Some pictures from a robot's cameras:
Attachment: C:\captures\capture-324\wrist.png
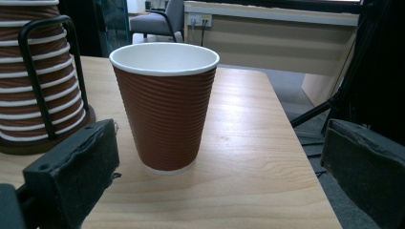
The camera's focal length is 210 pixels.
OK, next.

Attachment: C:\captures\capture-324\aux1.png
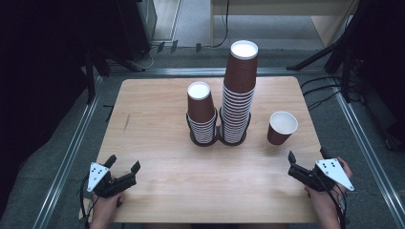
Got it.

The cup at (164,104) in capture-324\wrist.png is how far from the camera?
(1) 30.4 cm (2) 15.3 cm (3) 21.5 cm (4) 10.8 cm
2
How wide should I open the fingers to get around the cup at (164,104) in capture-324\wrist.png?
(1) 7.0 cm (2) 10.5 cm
1
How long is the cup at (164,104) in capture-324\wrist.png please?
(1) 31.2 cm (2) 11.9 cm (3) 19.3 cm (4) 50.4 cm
2
